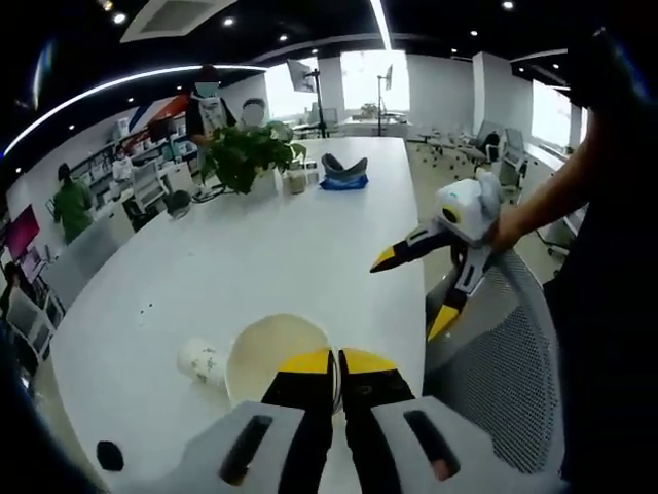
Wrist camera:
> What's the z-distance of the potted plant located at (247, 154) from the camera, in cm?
63.7 cm.
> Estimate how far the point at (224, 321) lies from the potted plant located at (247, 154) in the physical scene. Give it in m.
0.529 m.
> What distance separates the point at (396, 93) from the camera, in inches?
161.5 in.
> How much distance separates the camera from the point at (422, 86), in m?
3.823 m.
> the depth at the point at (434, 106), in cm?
397.1 cm.
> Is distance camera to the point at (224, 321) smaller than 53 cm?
Yes.
